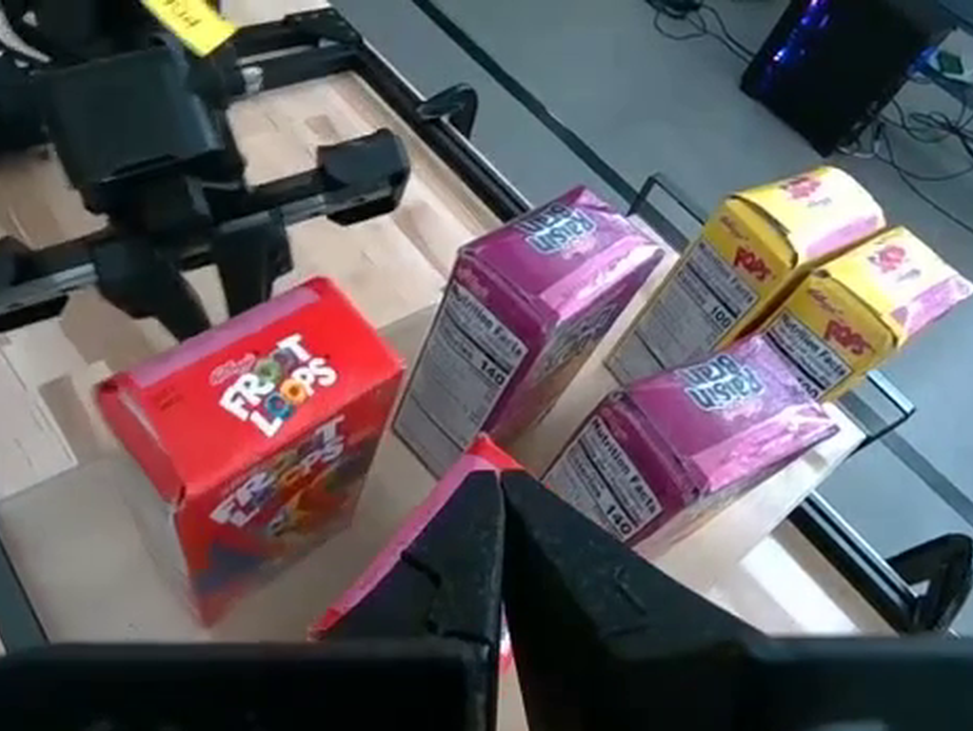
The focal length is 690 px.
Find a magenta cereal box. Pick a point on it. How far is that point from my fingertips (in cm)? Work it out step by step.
Where the fingertips would meet: pixel (504, 497), depth ≈ 10.9 cm
Magenta cereal box: pixel (550, 272), depth ≈ 22.6 cm
Forward = object depth − fingertip depth = 22.6 − 10.9 = 11.7 cm
Right of the fingertips ≈ 2.7 cm
Down from the fingertips ≈ -5.4 cm
Straight-line distance = √(forward² + right² + down²) = √(11.7² + 2.7² + (-5.4)²) = 13.2 cm
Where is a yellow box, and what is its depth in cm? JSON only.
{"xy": [780, 228], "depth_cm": 26.3}
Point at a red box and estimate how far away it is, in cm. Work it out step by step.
Position in the image: (247, 418)
Opposite edges: (165, 498), (399, 383)
Apparent size = √((399 − 165)² + (498 − 383)²) = 261 px
True size ≈ 7.1 cm
Distance from the camera = focal length × true size / apparent size = 690 × 7.1 / 261 = 18.8 cm
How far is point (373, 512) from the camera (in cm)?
29.4
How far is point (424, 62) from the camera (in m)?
2.361
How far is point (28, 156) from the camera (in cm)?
54.9
